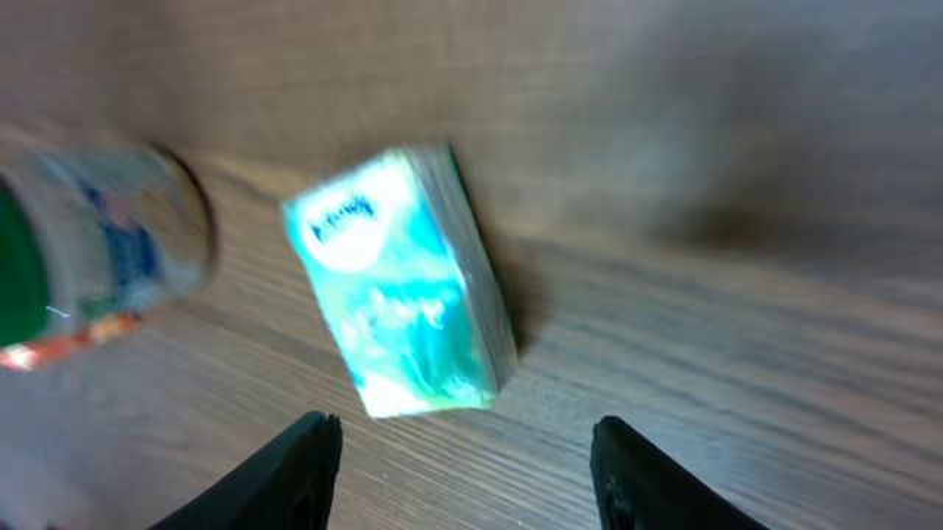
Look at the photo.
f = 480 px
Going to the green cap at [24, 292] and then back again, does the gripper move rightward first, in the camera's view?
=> No.
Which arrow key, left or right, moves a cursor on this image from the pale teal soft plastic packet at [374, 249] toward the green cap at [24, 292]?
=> Left.
